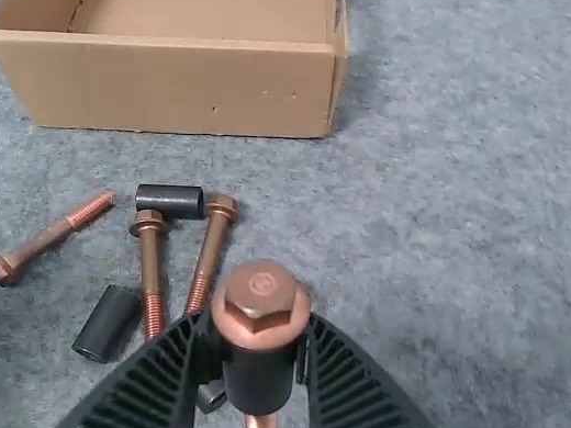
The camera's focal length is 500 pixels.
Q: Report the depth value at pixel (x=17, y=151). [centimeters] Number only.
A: 29.6
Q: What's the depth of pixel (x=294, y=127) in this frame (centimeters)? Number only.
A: 29.9
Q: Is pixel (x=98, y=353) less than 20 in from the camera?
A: yes
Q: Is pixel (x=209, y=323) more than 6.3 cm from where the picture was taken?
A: yes
